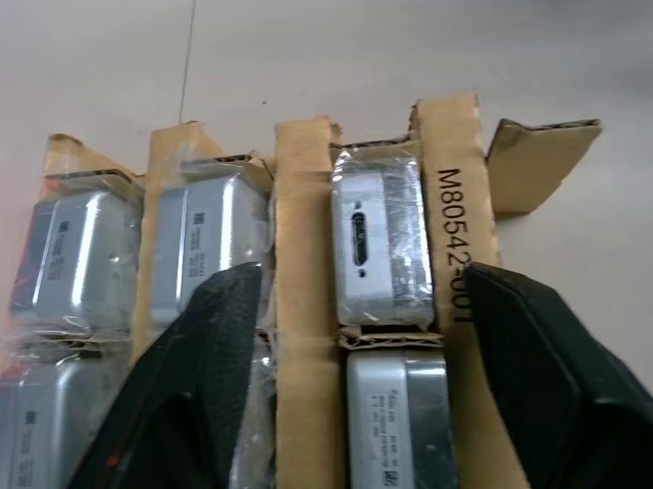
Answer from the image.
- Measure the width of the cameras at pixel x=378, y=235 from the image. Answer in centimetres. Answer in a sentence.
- The width across the cameras at pixel x=378, y=235 works out to 2.3 cm.
